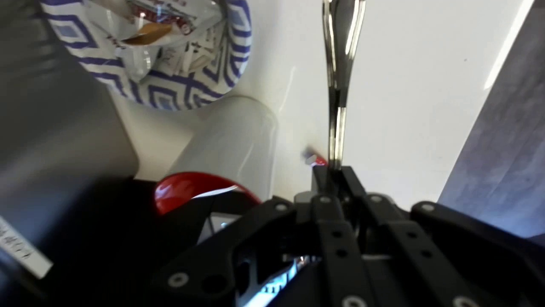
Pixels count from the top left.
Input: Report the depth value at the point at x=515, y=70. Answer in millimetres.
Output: 1030 millimetres
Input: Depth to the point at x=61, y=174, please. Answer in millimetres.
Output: 275 millimetres
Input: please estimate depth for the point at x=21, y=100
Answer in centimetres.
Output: 23.0 centimetres
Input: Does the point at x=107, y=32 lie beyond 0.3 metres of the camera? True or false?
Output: false
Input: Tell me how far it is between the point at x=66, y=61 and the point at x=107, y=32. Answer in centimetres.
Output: 5.0 centimetres
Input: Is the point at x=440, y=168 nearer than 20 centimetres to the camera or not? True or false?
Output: false
